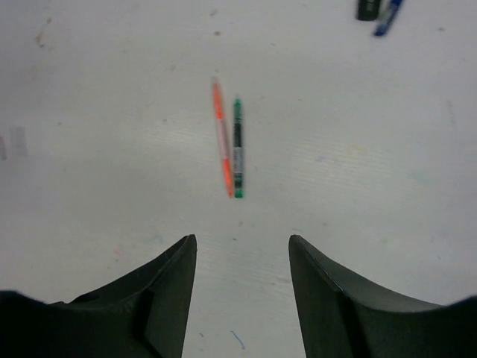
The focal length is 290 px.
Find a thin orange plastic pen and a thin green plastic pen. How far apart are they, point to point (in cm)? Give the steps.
Thin orange plastic pen: at (216, 89), depth ~ 35.2 cm
Thin green plastic pen: at (237, 106), depth ~ 34.4 cm
Offset in the image plane ~ 3.4 cm
Depth offset = 35.2 - 34.4 = 0.8 cm
Distance = sqrt(offset in the image plane**2 + depth offset**2) = sqrt(3.4**2 + 0.8**2) = 3.5 cm
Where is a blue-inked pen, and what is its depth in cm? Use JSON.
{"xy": [390, 14], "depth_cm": 31.4}
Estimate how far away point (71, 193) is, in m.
0.392
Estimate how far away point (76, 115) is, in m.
0.395
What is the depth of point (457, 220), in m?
0.294
